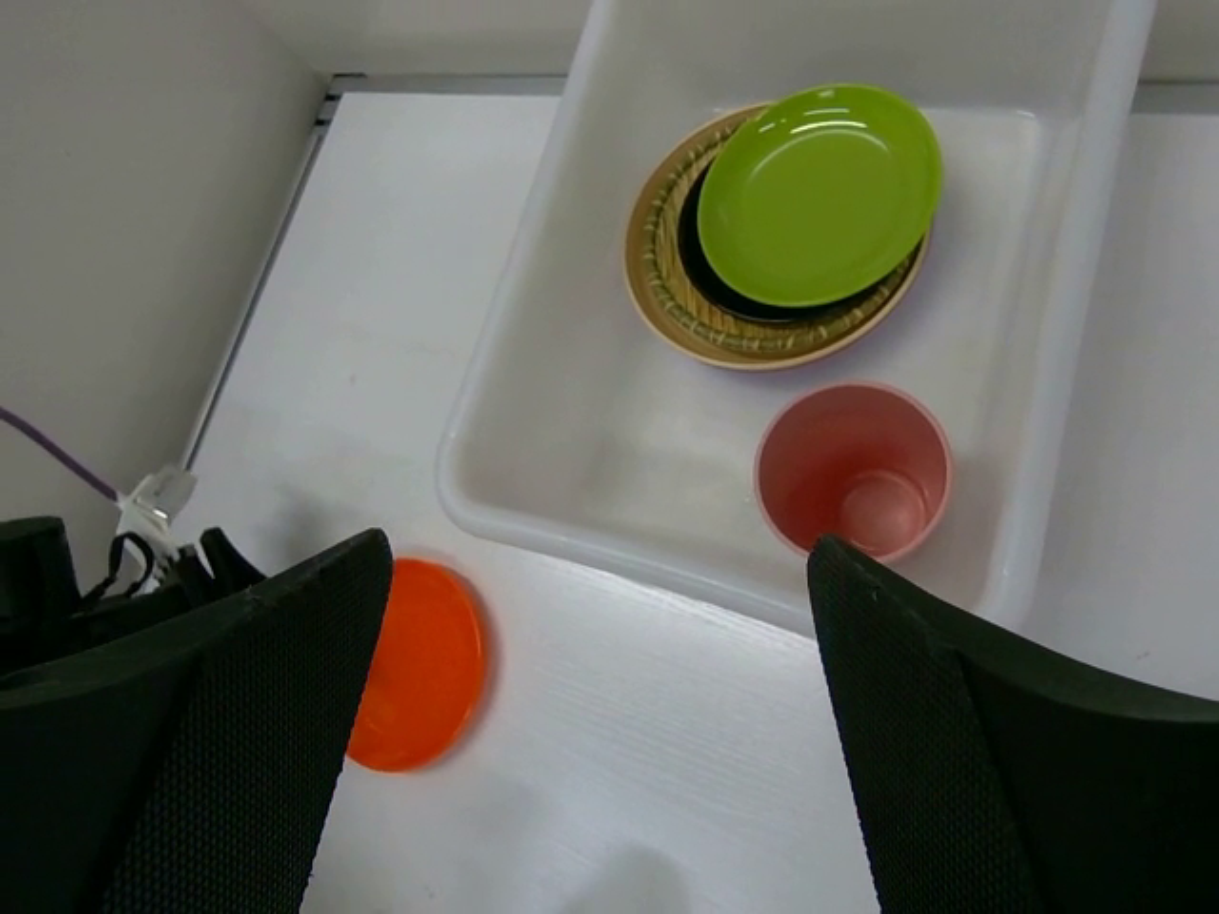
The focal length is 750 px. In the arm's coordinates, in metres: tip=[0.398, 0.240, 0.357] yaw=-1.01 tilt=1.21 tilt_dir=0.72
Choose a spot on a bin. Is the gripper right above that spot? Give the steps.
Bin: pixel (572, 172)
Spot straight below the gripper: (844, 639)
Offset right in the image ≈ -0.124 m
Offset up in the image ≈ 0.280 m
Image right, in the arm's axes = (cos(yaw), sin(yaw)) = (cos(-1.01), sin(-1.01)) = (0.532, -0.847)
Image up, in the arm's axes = (-sin(yaw), cos(yaw)) = (0.847, 0.532)
Move = offset right × image right + offset up × image up = -0.124 × (0.532, -0.847) + 0.280 × (0.847, 0.532) = (0.171, 0.254) m
Goal = tip + move = (0.398, 0.240) + (0.171, 0.254) = (0.569, 0.494) m
Length of the move = √(0.171² + 0.254²) = 0.306 m
Lined up (within 0.02 m)? 0.306 ≥ 0.02, so no
